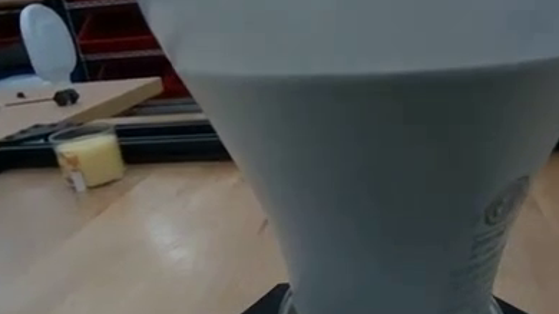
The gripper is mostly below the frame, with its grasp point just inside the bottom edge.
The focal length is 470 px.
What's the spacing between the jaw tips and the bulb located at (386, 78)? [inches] 2.9
